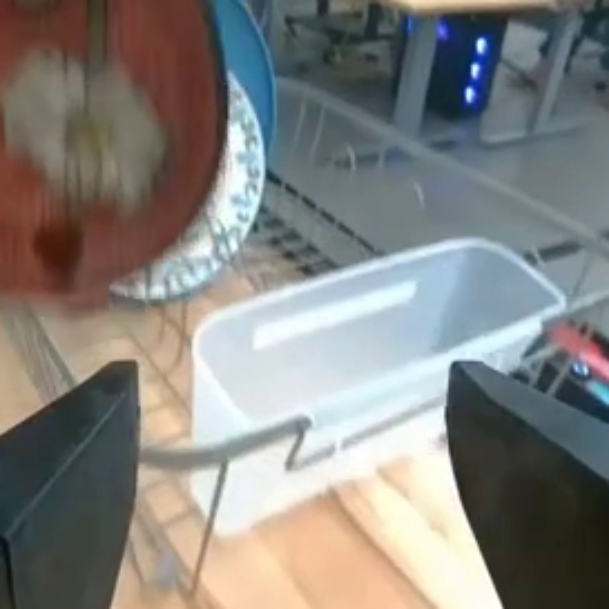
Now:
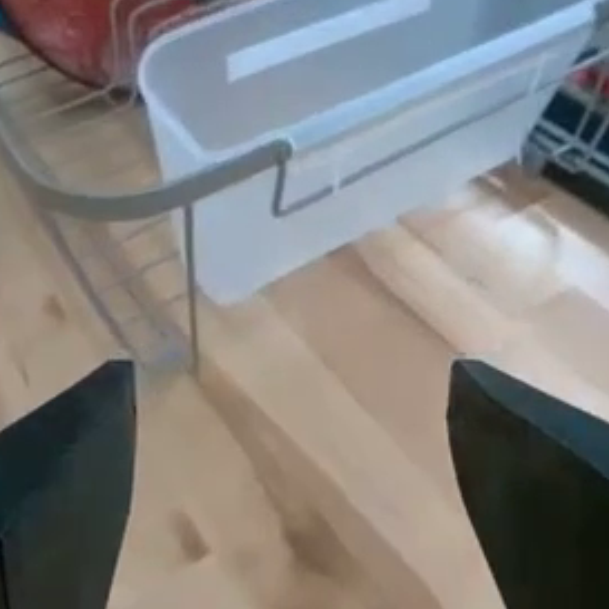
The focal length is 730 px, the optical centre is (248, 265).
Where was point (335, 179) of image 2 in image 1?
[338, 442]
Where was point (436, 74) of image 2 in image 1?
[422, 370]
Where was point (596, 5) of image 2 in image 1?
[542, 320]
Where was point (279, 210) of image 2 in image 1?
[291, 466]
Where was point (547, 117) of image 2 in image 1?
hidden
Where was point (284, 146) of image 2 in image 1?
[305, 419]
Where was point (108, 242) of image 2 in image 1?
hidden
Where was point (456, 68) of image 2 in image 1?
[437, 366]
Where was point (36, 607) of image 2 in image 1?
on the gripper
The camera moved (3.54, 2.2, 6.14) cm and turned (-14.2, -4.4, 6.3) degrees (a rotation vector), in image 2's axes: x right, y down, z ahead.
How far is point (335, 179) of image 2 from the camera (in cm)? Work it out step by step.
Match in image 1: (338, 442)
Lens distortion: small
Without the rotation = (338, 442) rotated by (14.2, 4.4, -6.3) degrees = (401, 245)
Parallax in x = 401 − 335 = 66 px
Pixels from centre = 401 − 248 = 153 px
Depth = (focal length × move right − pixels from centre × move ahead) ÷ parallax = (730 × 3.54 − 153 × 6.14) ÷ 66 = (2584.2 − 939.42) ÷ 66 = 1644.78 ÷ 66 = 24.9 cm
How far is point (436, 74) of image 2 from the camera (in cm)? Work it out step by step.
Match in image 1: (422, 370)
Lens distortion: small
Without the rotation = (422, 370) rotated by (14.2, 4.4, -6.3) degrees = (483, 165)
Parallax in y = 165 − 74 = 91 px
Pixels from centre = 165 − 265 = -100 px
Depth = (focal length × move down − pixels from centre × move ahead) ÷ parallax = (730 × 2.2 − (-100) × 6.14) ÷ 91 = (1606 − (-614)) ÷ 91 = 2220 ÷ 91 = 24.4 cm
